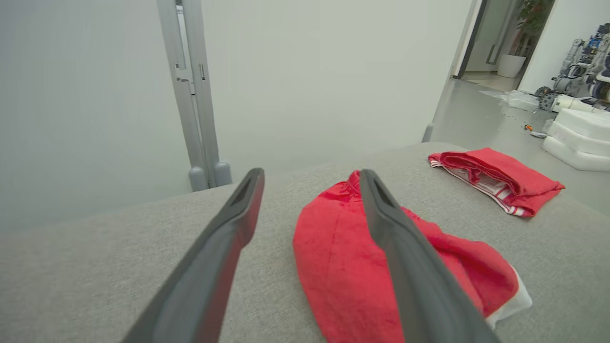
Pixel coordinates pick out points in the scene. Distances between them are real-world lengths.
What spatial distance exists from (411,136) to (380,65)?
42.8 centimetres

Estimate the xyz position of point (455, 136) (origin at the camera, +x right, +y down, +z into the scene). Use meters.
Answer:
(1.226, -0.225, 1.878)

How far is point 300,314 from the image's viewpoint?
7.74 inches

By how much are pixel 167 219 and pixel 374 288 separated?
9.99 inches

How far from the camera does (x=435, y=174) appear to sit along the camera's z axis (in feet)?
1.413

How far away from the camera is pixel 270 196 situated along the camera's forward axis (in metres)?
0.340

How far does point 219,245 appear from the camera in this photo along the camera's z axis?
6.9 centimetres

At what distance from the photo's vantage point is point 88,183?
0.517 meters

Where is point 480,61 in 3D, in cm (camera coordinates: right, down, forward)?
(334.0, -195.6, 432.8)

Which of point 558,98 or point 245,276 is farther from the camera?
point 558,98

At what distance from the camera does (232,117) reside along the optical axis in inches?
24.10

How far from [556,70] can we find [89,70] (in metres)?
4.666

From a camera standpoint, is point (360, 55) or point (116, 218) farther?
point (360, 55)

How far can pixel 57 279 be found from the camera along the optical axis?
0.205 metres

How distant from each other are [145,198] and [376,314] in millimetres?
643

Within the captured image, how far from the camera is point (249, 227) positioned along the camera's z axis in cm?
8.4

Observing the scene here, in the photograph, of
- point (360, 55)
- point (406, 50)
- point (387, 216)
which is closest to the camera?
point (387, 216)

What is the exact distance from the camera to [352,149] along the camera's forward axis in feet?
2.946

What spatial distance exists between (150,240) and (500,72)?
6.370 meters

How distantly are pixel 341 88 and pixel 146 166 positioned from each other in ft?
1.929

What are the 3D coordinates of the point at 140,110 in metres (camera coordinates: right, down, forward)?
(-0.364, -0.118, 0.505)

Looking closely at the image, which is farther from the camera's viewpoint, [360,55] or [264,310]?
[360,55]

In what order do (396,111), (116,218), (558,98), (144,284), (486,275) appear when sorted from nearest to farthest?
(486,275) → (144,284) → (116,218) → (396,111) → (558,98)
